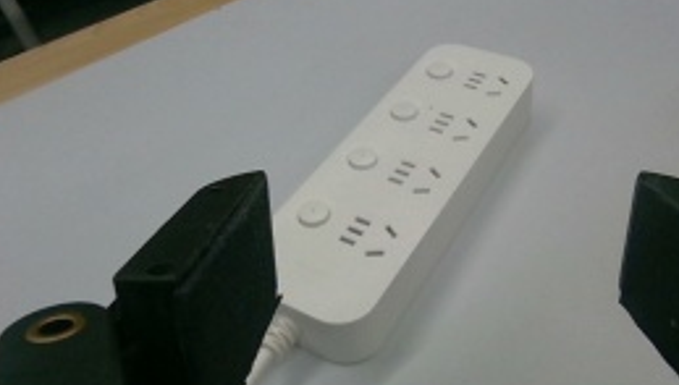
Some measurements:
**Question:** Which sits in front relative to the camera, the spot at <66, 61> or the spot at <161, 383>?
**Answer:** the spot at <161, 383>

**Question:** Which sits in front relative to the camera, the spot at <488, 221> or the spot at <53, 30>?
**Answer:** the spot at <488, 221>

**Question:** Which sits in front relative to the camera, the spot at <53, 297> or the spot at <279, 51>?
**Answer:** the spot at <53, 297>

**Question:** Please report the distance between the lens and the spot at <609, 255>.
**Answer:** approx. 262 millimetres

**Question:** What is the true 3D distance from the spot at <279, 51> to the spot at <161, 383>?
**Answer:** approx. 383 millimetres

